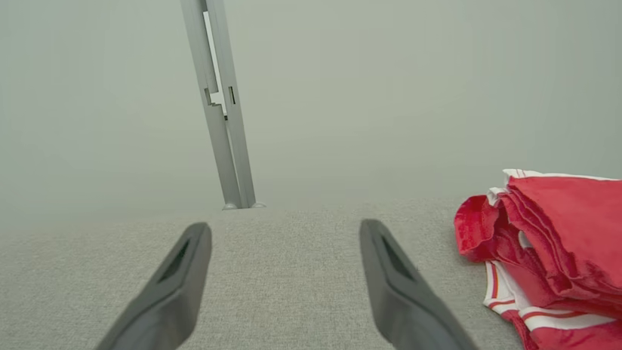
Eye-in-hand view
- How far back from the lens is the garment at (611, 258)? [centimeters] Just the number.
= 26.0
- Estimate how far from the lens point (361, 97) is. [centimeters] Just the number.
= 76.5
- Which of these is closer to the viewer: point (103, 158) or point (380, 285)?
= point (380, 285)
- how far away is point (618, 130) from the camera in this shot
[centimeters] Just the number.
= 78.6
